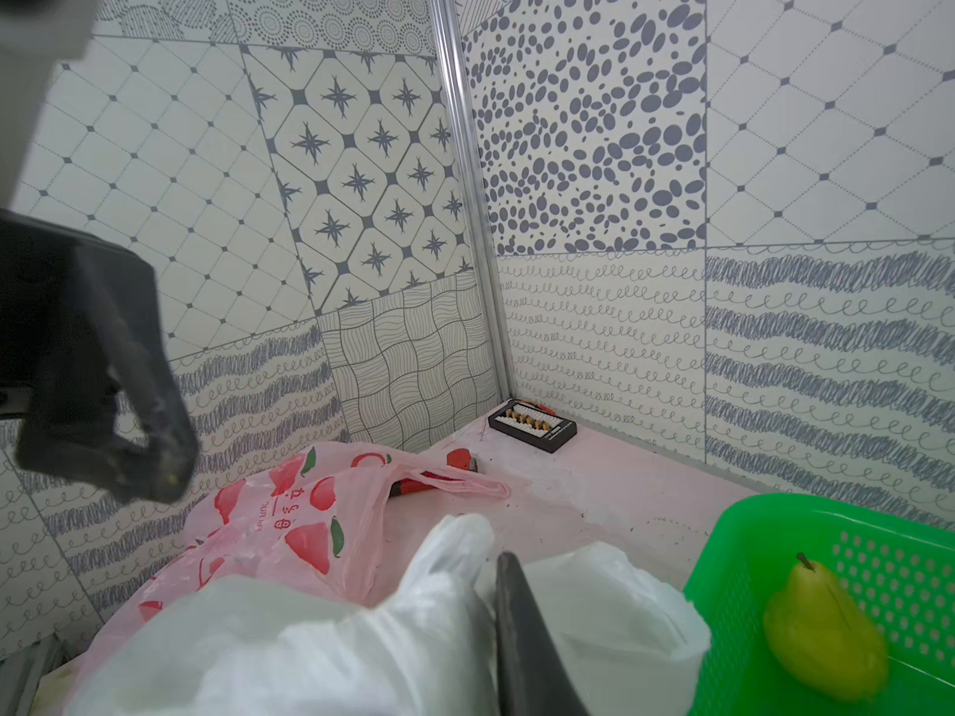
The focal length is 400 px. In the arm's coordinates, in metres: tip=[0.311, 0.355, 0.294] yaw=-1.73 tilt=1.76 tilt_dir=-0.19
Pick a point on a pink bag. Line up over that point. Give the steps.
Pink bag: at (299, 515)
Spot straight below the gripper: (472, 578)
Error right in the picture ≈ -0.213 m
Error up in the picture ≈ 0.282 m
Picture right, in the arm's axes = (cos(yaw), sin(yaw)) = (cos(-1.73), sin(-1.73)) = (-0.159, -0.987)
Picture up, in the arm's axes = (-sin(yaw), cos(yaw)) = (0.987, -0.159)
Move = error right · picture right + error up · picture up = -0.213 · (-0.159, -0.987) + 0.282 · (0.987, -0.159) = (0.312, 0.165) m
Goal = tip + move = (0.311, 0.355) + (0.312, 0.165) = (0.623, 0.520) m
Distance to move = √(0.312² + 0.165²) = 0.353 m
Lined up to begin with (within 0.02 m)? 0.353 ≥ 0.02, so no
